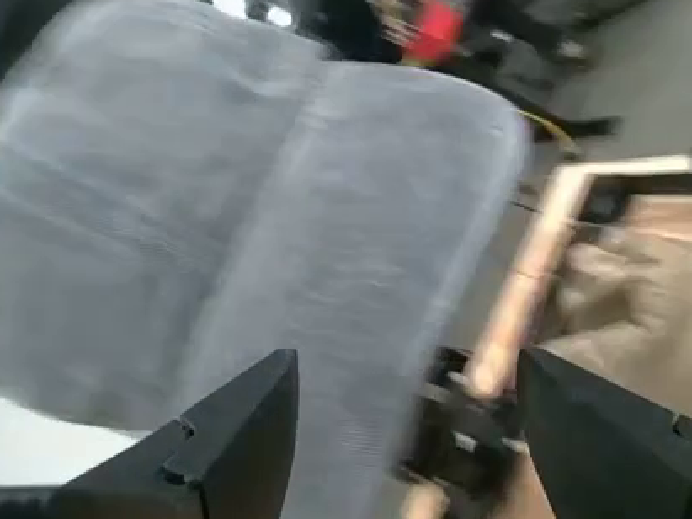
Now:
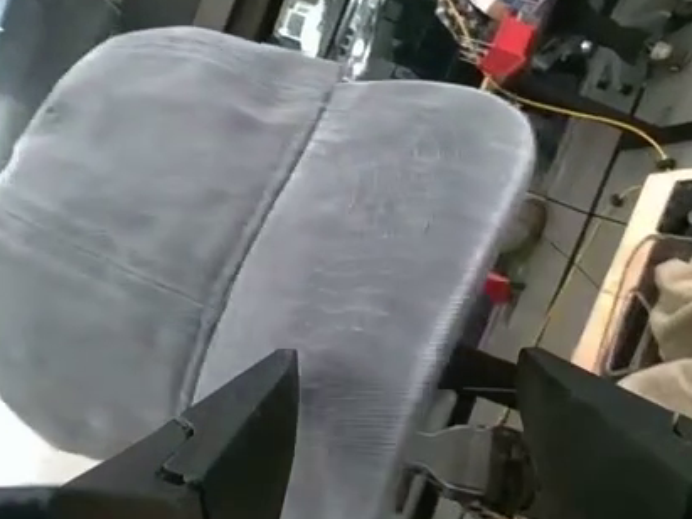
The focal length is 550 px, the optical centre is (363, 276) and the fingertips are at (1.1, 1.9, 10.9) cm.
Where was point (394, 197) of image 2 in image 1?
[397, 174]
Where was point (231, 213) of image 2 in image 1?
[233, 178]
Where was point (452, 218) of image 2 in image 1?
[453, 196]
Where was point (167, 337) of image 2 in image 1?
[170, 293]
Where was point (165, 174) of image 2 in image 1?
[171, 137]
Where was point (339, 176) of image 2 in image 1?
[340, 150]
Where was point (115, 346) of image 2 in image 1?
[116, 301]
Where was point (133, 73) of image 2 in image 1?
[130, 36]
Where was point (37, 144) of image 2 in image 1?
[37, 99]
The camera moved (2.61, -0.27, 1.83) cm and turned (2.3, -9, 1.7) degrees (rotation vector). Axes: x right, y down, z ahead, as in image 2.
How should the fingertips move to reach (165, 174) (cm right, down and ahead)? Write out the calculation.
In image 1: (171, 137)
Lens distortion: small
Corrected for the turn = (171, 137) rotated by (-2.3, 9, -1.7) degrees = (261, 170)
Disparity in x = 261 - 165 = 96 px
Pixels from centre = 261 - 363 = -102 px
Depth = (focal length × move right - pixels from centre × move ahead) / disparity = (550 × 2.61 - (-102) × 1.83) / 96 = (1435.5 - (-186.66)) / 96 = 1622.16 / 96 = 16.9 cm
Right of the camera = (x - centre x) × depth / focal length = (165 - 363) × 16.9 / 550 = -6.1 cm
Down from the camera = (y - centre y) × depth / focal length = (174 - 276) × 16.9 / 550 = -3.1 cm
Offset = (right, down, depth) - fingertips = (-6.1, -3.1, 16.9) - (1.1, 1.9, 10.9) = (-7.2, -5.0, 6.0) cm
Between the fingers? no
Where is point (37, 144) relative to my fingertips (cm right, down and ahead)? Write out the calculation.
In image 1: (37, 99)
Lens distortion: small
Corrected for the turn = (37, 99) rotated by (-2.3, 9, -1.7) degrees = (143, 143)
Disparity in x = 143 - 37 = 106 px
Pixels from centre = 143 - 363 = -220 px
Depth = (focal length × move right - pixels from centre × move ahead) / disparity = (550 × 2.61 - (-220) × 1.83) / 106 = (1435.5 - (-402.6)) / 106 = 1838.1 / 106 = 17.3 cm
Right of the camera = (x - centre x) × depth / focal length = (37 - 363) × 17.3 / 550 = -10.3 cm
Down from the camera = (y - centre y) × depth / focal length = (144 - 276) × 17.3 / 550 = -4.2 cm
Offset = (right, down, depth) - fingertips = (-10.3, -4.2, 17.3) - (1.1, 1.9, 10.9) = (-11.4, -6.1, 6.4) cm
Between the fingers? no
